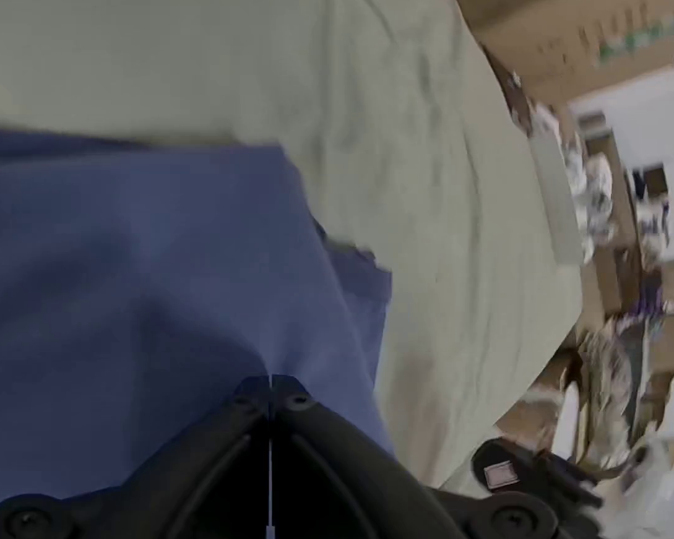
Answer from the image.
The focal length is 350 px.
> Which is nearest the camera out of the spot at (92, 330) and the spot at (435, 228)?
the spot at (92, 330)
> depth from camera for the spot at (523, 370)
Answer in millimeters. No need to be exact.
421mm
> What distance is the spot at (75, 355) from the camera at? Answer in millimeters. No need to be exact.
94mm
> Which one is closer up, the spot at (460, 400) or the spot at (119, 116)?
the spot at (119, 116)
